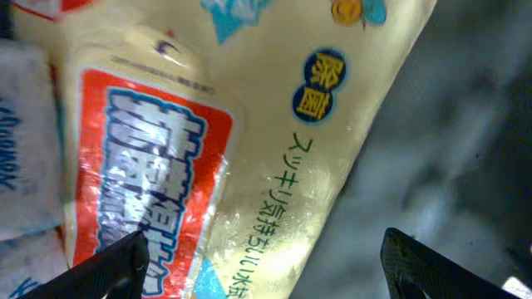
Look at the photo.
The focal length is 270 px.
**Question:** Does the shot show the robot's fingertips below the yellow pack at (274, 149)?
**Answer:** Yes.

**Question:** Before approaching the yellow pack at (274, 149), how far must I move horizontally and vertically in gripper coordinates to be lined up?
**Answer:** 0.4 centimetres right, then 2.9 centimetres up.

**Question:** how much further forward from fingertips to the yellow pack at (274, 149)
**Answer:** 1.7 centimetres forward.

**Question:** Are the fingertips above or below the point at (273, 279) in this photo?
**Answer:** Above.

